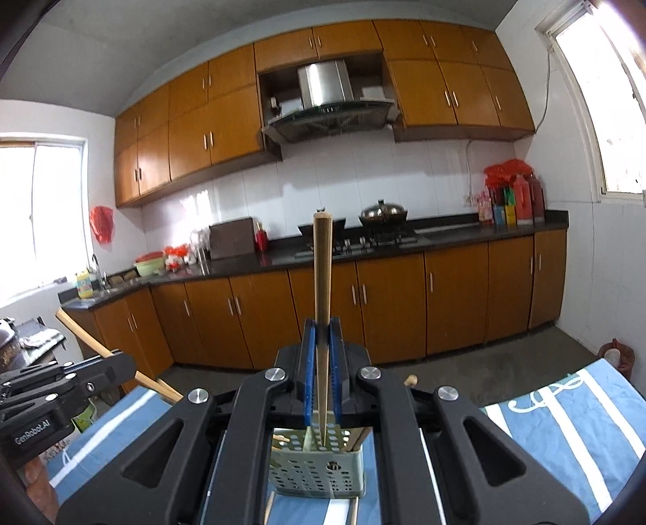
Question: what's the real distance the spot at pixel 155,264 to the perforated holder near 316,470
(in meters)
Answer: 2.23

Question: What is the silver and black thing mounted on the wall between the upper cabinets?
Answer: It is a range hood.

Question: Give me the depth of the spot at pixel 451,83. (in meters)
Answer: 1.21

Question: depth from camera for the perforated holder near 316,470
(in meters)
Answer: 0.21

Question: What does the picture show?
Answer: A gripper holds a wooden stick above a pale green perforated basket on a blue and white striped cloth, with a kitchen in the background.

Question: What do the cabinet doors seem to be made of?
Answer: They seem to be made of brown wood or a wood-look material.

